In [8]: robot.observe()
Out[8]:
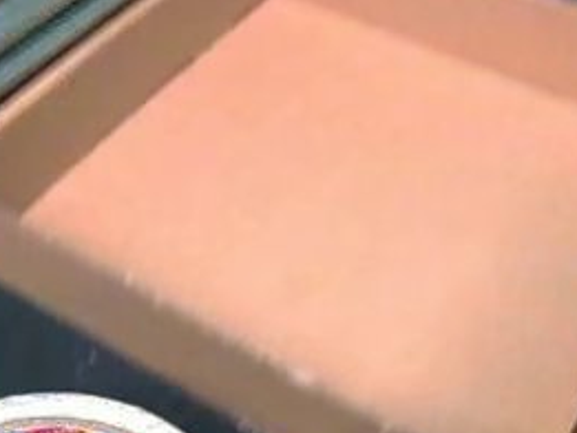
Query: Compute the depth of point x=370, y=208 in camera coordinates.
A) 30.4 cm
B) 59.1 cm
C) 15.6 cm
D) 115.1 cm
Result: A)
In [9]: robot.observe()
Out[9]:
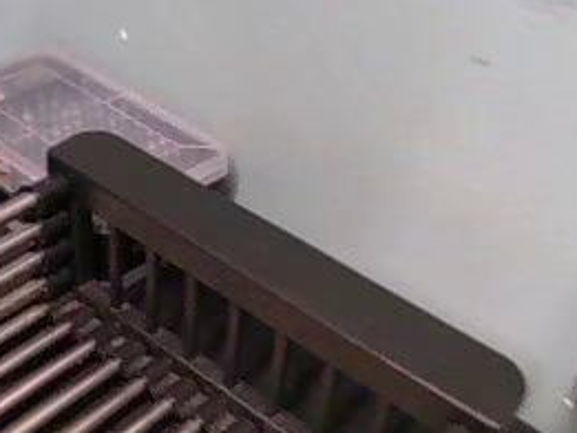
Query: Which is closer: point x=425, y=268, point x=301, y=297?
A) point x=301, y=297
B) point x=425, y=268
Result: A)
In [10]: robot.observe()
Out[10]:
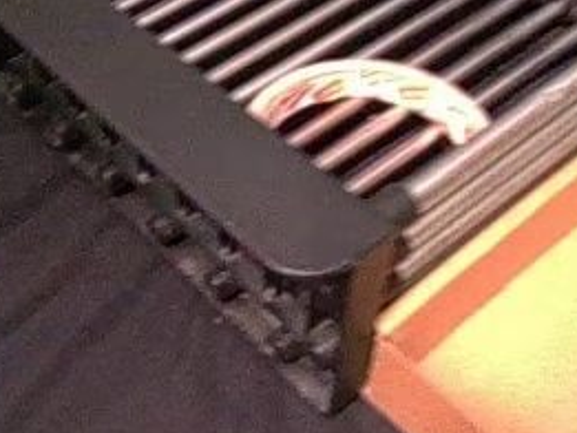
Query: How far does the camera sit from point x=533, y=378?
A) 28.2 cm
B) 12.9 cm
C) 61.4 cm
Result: A)
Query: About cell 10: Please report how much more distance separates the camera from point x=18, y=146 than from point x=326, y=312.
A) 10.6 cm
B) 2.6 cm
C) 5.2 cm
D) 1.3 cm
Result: A)
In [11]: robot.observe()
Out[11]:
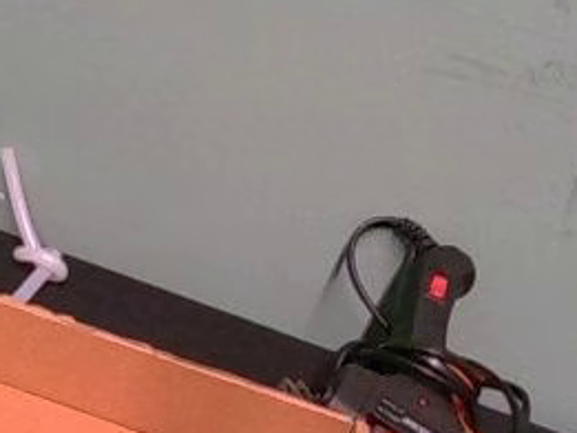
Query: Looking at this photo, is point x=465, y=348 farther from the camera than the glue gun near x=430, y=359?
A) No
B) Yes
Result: B)
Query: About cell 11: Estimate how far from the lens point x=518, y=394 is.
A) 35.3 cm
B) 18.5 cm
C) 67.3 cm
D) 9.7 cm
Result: A)
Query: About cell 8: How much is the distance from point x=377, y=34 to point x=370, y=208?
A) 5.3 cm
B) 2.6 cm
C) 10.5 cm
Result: C)
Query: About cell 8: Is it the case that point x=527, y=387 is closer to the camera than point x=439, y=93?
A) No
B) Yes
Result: B)
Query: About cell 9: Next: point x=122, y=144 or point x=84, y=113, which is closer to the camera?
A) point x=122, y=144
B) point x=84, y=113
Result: A)
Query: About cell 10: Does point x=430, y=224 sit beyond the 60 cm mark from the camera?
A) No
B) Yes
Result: A)
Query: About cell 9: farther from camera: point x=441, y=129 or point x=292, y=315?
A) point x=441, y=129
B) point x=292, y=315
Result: A)
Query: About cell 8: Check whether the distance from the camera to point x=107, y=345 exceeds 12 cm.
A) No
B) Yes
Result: B)
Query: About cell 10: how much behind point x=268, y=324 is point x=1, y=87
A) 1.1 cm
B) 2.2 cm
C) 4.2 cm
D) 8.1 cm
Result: D)
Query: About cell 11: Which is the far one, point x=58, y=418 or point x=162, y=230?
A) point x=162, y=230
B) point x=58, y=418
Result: A)
